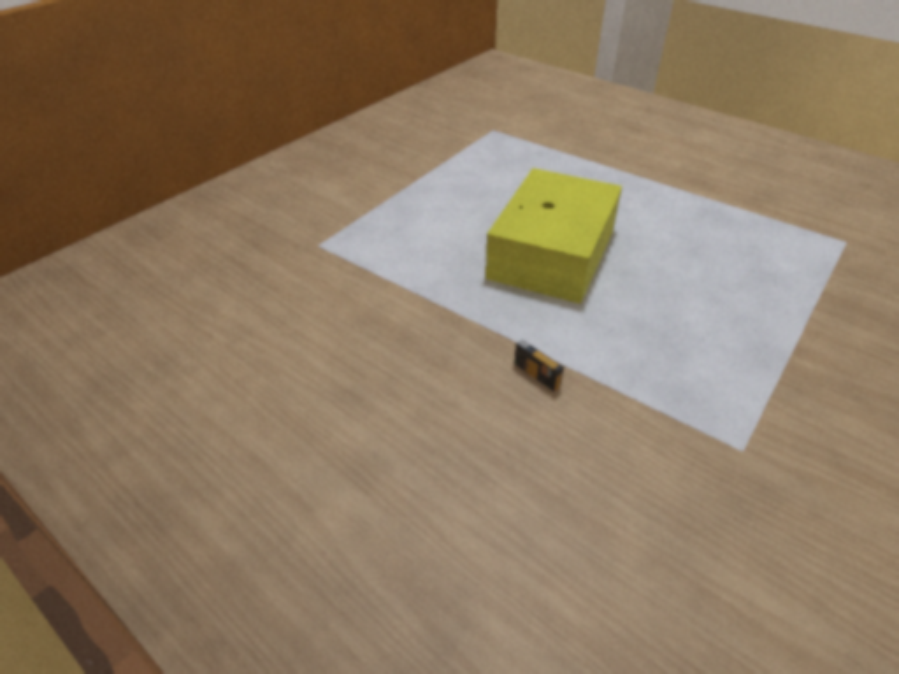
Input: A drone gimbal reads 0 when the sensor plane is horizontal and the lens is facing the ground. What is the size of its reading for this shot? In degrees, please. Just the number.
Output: 46
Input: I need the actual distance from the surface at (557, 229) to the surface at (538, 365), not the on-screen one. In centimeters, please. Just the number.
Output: 19.1
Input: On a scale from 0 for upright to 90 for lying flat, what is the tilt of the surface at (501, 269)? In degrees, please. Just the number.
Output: 0
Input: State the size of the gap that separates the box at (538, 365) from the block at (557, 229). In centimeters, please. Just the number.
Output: 11.7
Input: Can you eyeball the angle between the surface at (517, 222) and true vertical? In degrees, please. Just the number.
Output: 90
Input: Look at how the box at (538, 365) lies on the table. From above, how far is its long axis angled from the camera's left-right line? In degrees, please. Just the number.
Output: 46
